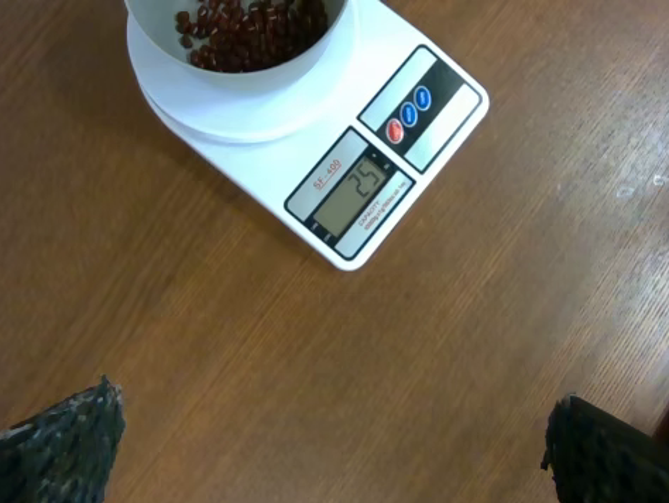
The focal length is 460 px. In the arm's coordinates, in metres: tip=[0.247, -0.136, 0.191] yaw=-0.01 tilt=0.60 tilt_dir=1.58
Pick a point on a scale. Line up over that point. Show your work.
Scale: at (333, 143)
Where the gripper would land: (343, 352)
Error right in the image ≈ -0.008 m
Error up in the image ≈ 0.130 m
Image right, in the arm's axes = (cos(yaw), sin(yaw)) = (cos(-0.01), sin(-0.01)) = (1.000, -0.010)
Image up, in the arm's axes = (-sin(yaw), cos(yaw)) = (0.010, 1.000)
Move = error right · image right + error up · image up = -0.008 · (1.000, -0.010) + 0.130 · (0.010, 1.000) = (-0.007, 0.130) m
New position = tip + move = (0.247, -0.136) + (-0.007, 0.130) = (0.240, -0.006) m
Distance to move = √((-0.007)² + 0.130²) = 0.130 m
Already lined up (within 0.02 m)? 0.130 ≥ 0.02, so no
